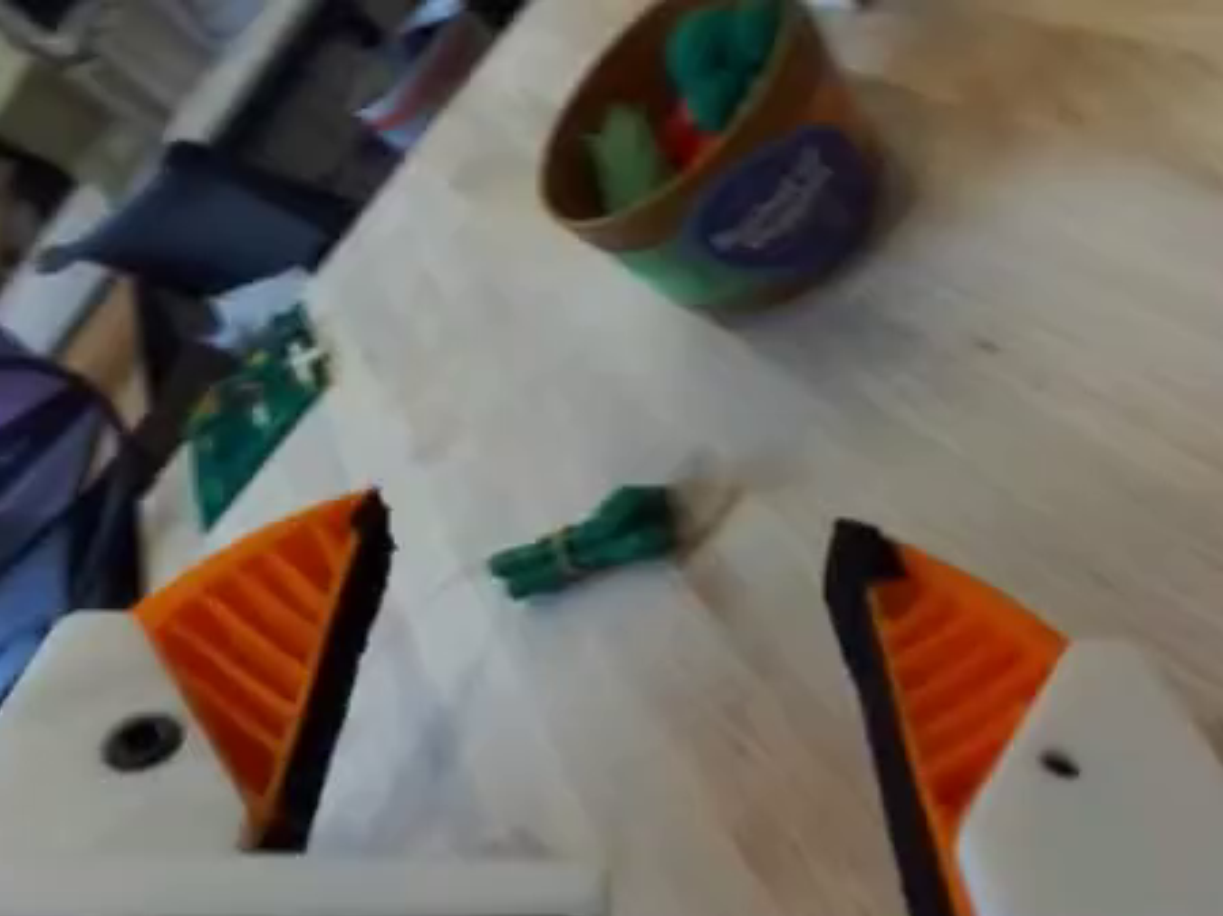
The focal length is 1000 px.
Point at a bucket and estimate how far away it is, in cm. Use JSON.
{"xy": [751, 226], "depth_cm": 41.1}
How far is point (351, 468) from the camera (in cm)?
67.5
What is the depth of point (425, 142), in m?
0.86
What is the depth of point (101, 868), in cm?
11.2
